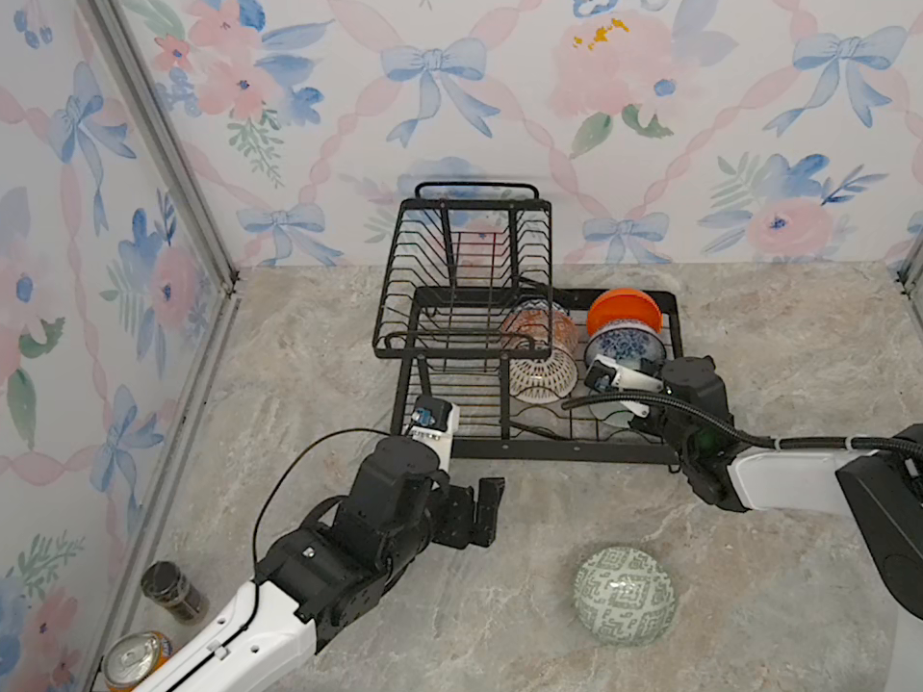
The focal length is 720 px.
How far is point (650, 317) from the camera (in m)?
1.074
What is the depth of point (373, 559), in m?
0.588
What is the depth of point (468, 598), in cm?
88.3
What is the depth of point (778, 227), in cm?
120.3
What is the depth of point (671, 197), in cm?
115.7
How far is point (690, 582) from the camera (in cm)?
89.7
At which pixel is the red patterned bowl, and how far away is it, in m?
(538, 323), 0.821 m
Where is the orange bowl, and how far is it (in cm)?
(618, 305), 107.3 cm
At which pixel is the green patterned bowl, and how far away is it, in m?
(625, 597), 0.873 m
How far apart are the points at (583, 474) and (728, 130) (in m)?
0.546
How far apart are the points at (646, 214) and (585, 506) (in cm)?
49.7
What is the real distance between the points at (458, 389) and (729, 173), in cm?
53.8
